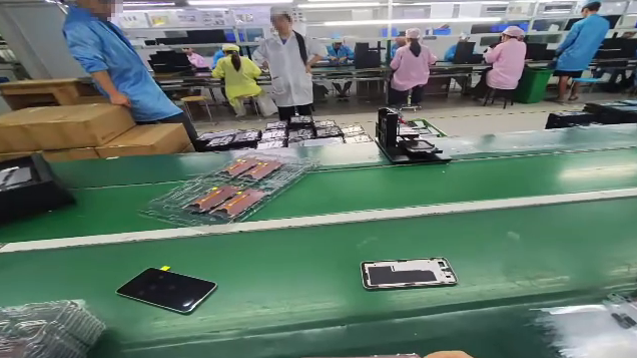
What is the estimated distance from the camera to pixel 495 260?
1.832 ft

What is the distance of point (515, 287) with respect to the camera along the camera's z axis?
19.18 inches

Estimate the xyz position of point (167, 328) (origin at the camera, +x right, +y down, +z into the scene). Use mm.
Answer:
(-225, 300, 488)

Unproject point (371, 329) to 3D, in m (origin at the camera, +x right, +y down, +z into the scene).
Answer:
(0.078, 0.288, 0.437)

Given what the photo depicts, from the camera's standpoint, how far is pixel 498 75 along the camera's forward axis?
4.113 m

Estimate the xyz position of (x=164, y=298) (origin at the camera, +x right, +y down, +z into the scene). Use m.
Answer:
(-0.259, 0.270, 0.555)

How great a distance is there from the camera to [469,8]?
3924 mm

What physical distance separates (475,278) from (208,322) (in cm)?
45.0

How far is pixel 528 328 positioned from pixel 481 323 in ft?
0.213

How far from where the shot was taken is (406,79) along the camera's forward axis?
371.6cm

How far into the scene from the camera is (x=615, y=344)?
361 mm

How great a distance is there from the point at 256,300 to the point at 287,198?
37.9cm

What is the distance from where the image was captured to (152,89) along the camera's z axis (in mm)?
2422

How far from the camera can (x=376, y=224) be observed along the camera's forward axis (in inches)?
27.42

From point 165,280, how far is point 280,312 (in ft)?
0.790

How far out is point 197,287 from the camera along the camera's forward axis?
22.46 inches
